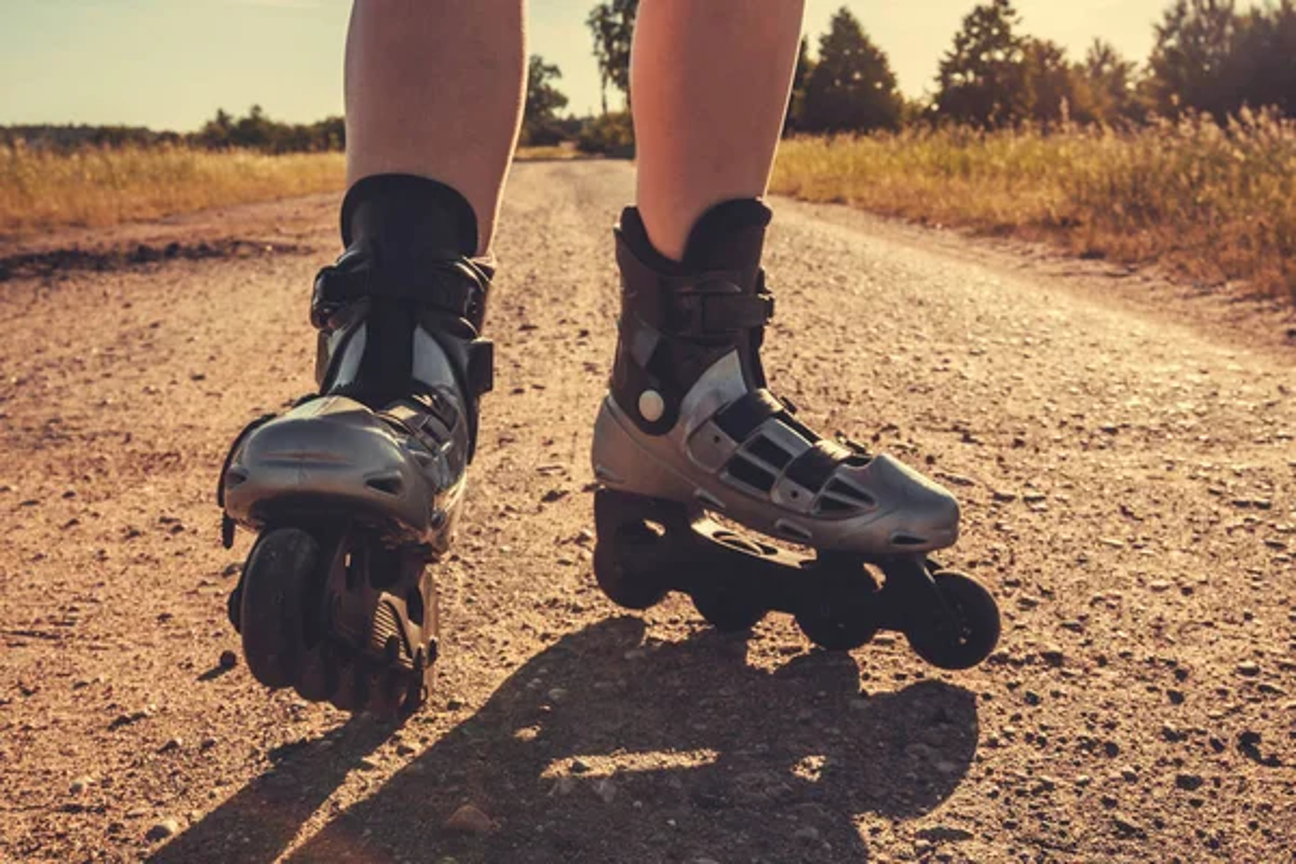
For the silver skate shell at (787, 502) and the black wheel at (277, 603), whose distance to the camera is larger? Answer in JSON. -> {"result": "silver skate shell"}
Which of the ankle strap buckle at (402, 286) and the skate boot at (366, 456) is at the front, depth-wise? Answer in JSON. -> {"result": "skate boot"}
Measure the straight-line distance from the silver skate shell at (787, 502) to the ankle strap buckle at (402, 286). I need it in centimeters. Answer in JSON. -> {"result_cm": 29.6}
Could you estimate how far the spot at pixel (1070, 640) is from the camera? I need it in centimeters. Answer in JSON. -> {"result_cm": 111.5}
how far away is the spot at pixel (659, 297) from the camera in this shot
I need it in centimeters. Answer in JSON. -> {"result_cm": 112.2}
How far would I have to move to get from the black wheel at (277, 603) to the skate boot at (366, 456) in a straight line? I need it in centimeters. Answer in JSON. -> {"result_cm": 9.8}
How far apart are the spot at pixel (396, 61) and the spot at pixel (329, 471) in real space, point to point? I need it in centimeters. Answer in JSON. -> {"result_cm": 32.7}
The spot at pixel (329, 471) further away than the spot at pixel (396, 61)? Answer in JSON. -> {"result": false}
